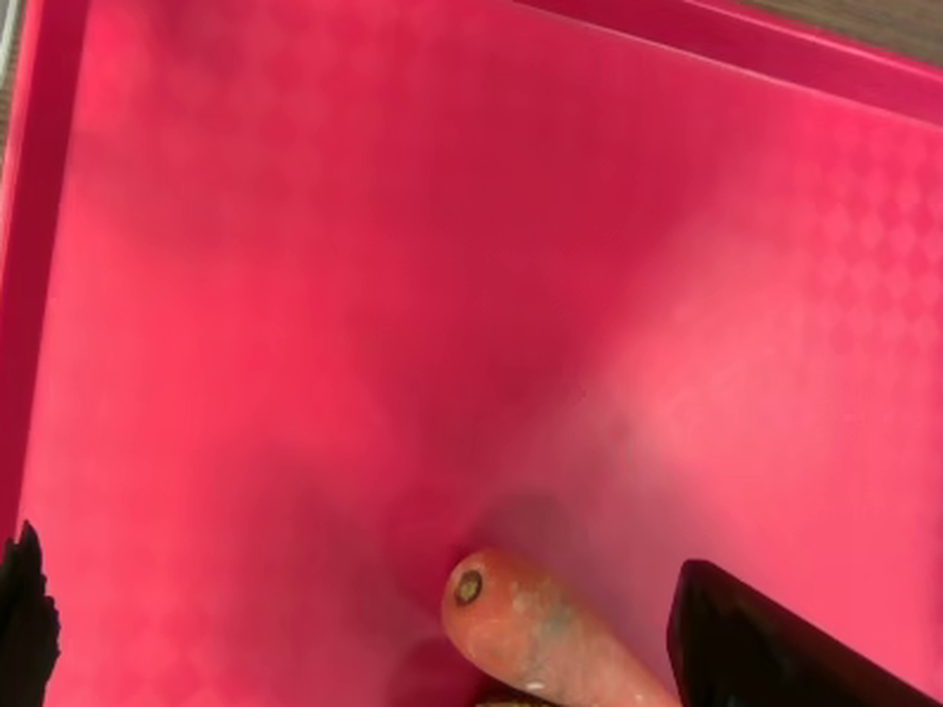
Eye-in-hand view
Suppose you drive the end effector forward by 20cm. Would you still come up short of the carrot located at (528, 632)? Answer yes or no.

no

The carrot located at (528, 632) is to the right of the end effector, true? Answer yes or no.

yes

